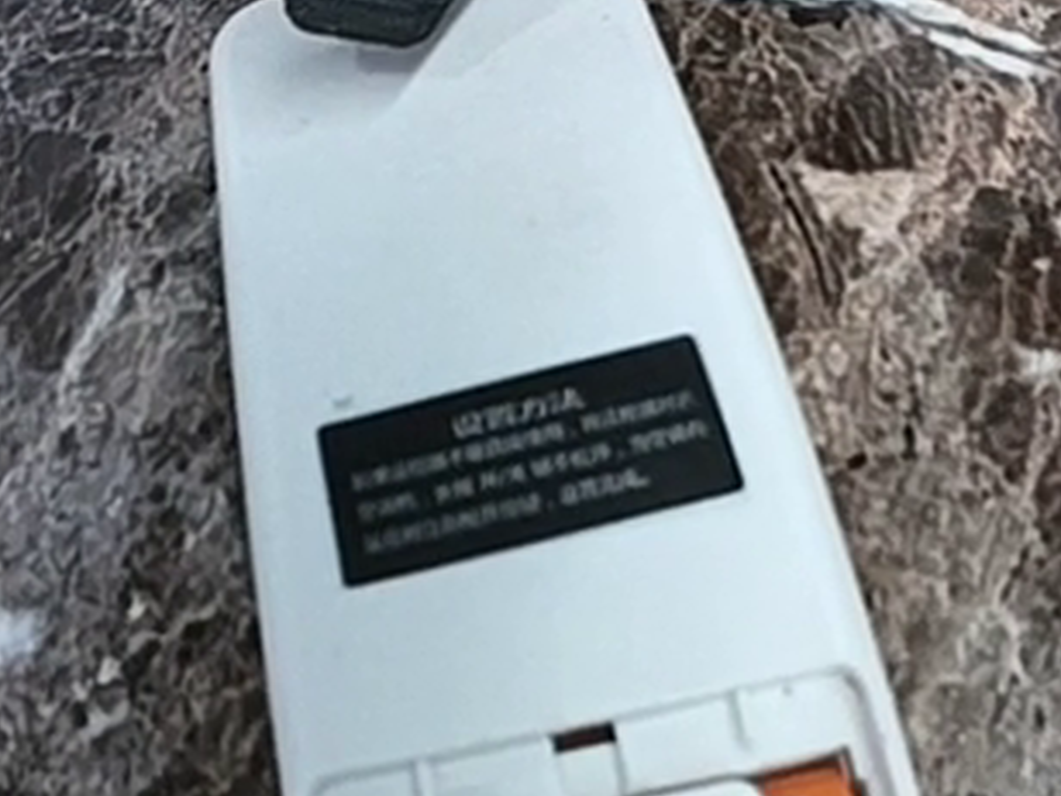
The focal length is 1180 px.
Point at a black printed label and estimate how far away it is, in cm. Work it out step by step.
Location: (573, 446)
Edges: (333, 508), (717, 412)
Size in pixels = sqrt((717 - 333)**2 + (508 - 412)**2) = 396 px
Actual size ~ 3.6 cm
Depth = focal length * actual size / size in pixels = 1180 * 3.6 / 396 = 10.7 cm
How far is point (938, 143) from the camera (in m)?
0.138
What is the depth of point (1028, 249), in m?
0.130
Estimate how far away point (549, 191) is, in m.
0.119
